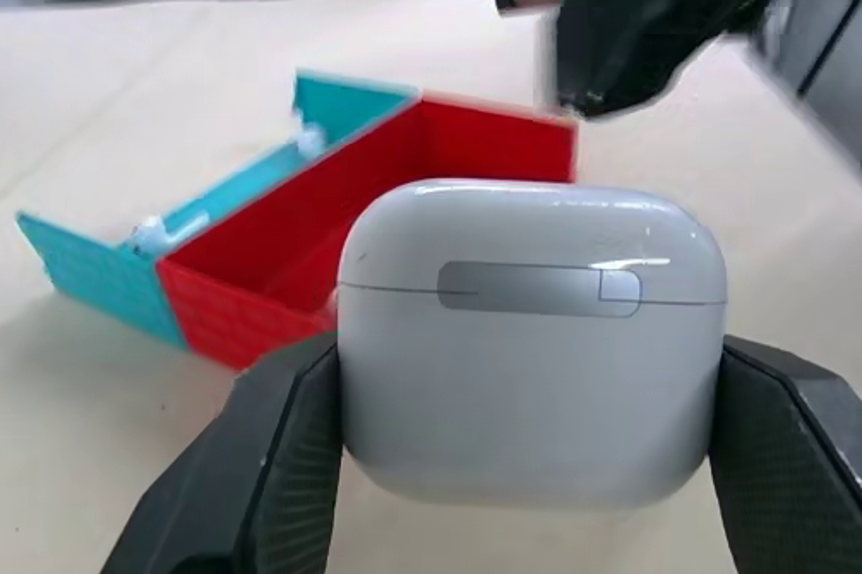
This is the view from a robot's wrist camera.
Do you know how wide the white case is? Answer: 5.2 cm.
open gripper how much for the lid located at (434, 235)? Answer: 1.5 cm.
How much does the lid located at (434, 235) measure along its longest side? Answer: 4.9 cm.
